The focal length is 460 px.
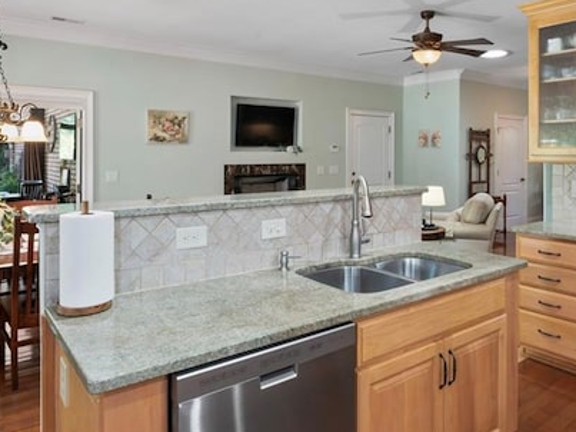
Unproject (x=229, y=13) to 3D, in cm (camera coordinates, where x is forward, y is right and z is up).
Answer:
(405, -51, 180)

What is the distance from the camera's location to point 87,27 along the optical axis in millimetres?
4586

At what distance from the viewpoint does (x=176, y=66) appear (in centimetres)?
533

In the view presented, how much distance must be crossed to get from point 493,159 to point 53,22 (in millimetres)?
6315

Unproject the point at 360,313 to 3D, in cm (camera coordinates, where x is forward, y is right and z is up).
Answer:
(152, 24, -31)

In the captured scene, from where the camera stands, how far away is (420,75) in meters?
6.98

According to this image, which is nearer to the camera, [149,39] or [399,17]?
[399,17]

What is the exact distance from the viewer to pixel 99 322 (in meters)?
1.45

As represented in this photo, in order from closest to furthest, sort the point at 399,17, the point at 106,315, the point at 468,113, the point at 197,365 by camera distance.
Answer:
the point at 197,365 → the point at 106,315 → the point at 399,17 → the point at 468,113

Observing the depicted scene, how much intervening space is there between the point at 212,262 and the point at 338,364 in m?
0.66

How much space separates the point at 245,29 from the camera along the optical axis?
456cm

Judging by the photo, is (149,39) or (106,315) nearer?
(106,315)

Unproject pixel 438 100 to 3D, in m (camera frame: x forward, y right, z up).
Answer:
(6.96, 2.33, 1.79)

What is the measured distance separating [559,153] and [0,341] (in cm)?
384

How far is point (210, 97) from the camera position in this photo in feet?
18.4

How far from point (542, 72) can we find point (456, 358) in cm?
218

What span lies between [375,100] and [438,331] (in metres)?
5.82

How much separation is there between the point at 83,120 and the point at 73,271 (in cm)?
389

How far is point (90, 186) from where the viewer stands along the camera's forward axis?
495 cm

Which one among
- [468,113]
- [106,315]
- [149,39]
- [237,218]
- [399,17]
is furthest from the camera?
[468,113]

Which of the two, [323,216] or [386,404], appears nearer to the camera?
[386,404]

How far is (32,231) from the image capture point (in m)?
2.97

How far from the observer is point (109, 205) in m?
1.80
